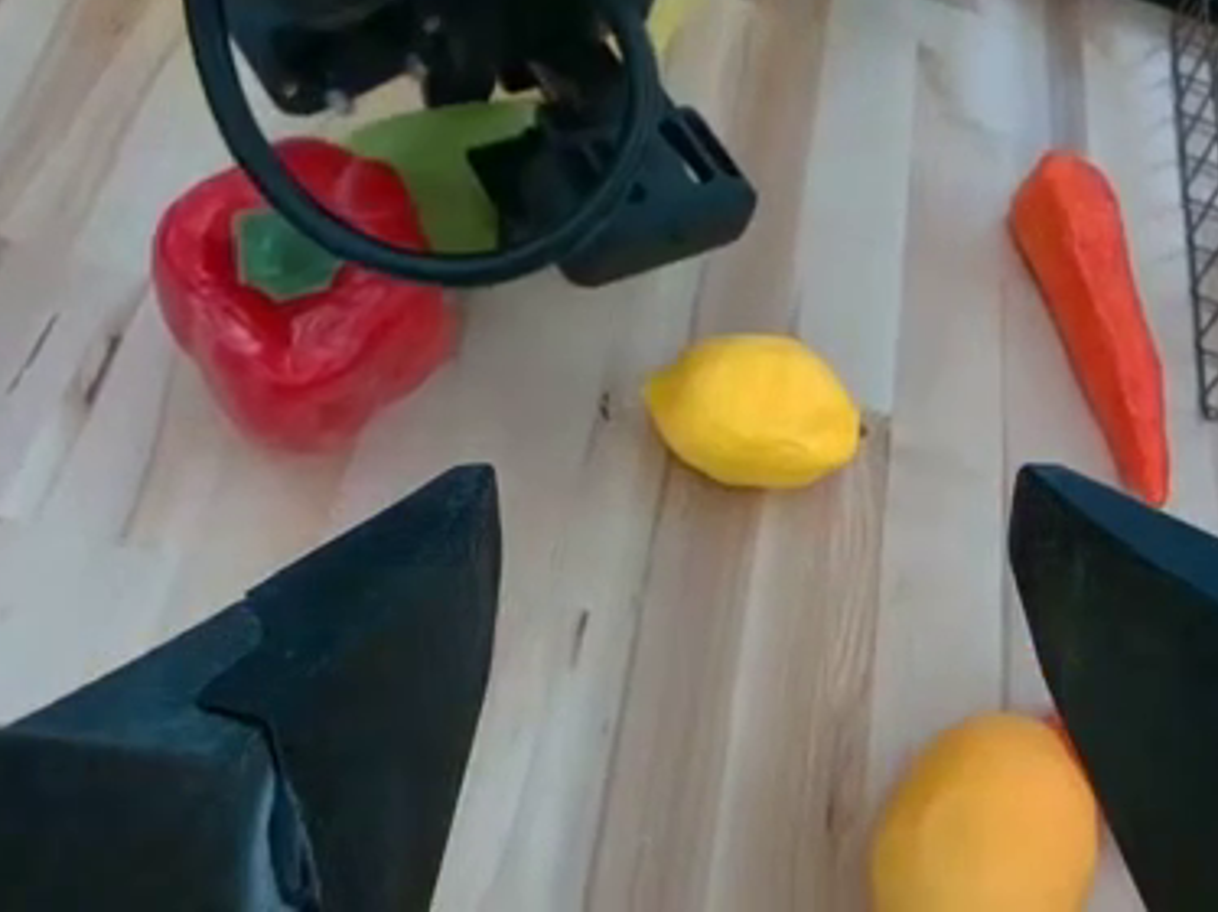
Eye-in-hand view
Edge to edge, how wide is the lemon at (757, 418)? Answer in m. 0.066 m wide.
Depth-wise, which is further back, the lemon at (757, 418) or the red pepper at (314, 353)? My answer is the lemon.
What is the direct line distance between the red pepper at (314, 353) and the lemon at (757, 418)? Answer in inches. Approximately 5.2 in.
